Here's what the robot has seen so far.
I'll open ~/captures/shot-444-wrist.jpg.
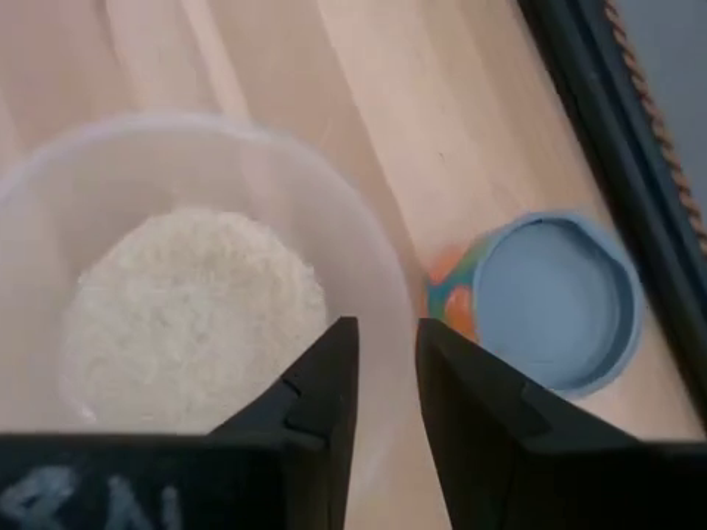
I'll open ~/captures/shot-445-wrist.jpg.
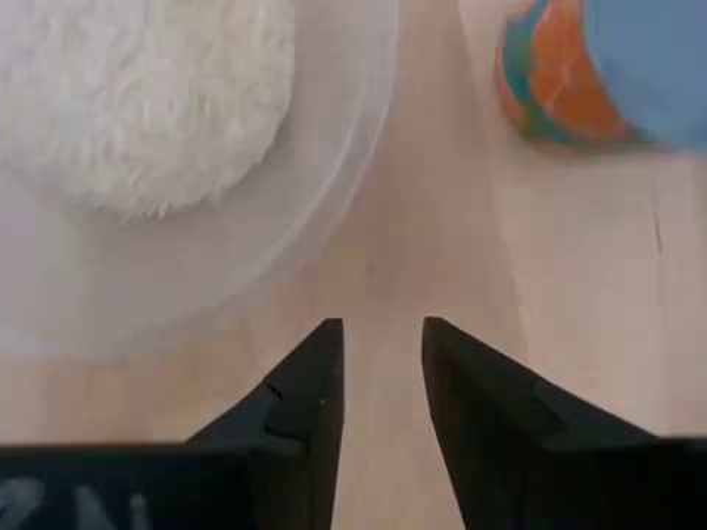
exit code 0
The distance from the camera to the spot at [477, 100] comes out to 15.8 cm.
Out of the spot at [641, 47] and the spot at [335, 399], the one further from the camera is the spot at [641, 47].
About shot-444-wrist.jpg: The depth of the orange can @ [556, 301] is 16.9 cm.
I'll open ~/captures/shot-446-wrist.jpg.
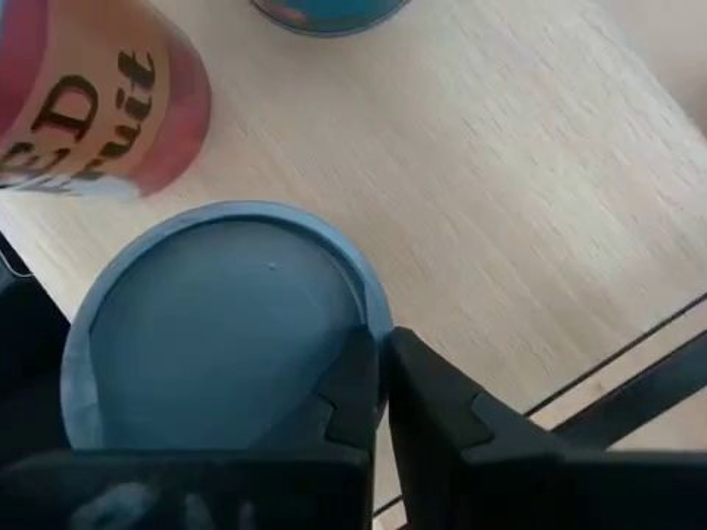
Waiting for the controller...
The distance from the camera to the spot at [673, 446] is 29.0 cm.
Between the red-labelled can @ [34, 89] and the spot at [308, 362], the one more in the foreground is the red-labelled can @ [34, 89].
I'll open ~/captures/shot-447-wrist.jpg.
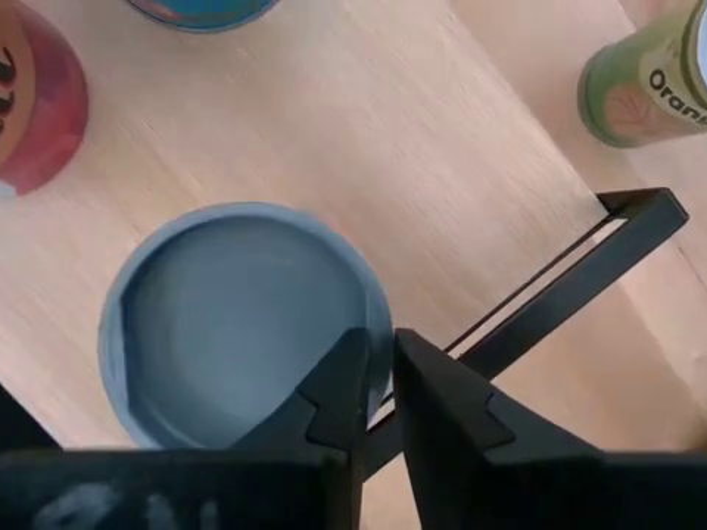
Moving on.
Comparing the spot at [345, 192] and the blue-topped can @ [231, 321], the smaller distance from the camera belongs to the blue-topped can @ [231, 321].
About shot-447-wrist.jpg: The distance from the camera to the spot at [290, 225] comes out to 10.8 cm.
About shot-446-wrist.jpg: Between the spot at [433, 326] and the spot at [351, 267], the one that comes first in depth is the spot at [351, 267].
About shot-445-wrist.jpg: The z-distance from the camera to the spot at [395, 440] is 17.6 cm.
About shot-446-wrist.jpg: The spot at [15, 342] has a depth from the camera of 46.5 cm.
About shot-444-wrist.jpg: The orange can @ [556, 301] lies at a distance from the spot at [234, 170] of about 13.0 cm.
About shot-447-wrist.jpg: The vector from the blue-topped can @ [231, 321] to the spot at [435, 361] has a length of 5.0 cm.
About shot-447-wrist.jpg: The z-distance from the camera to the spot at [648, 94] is 24.9 cm.
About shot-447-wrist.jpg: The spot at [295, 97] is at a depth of 15.5 cm.
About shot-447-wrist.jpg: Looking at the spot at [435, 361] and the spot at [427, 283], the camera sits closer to the spot at [435, 361].
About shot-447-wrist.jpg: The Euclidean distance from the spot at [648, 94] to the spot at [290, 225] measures 23.2 cm.
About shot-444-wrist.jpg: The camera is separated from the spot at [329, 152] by 21.7 cm.
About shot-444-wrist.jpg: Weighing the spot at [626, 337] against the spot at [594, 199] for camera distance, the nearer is the spot at [626, 337].
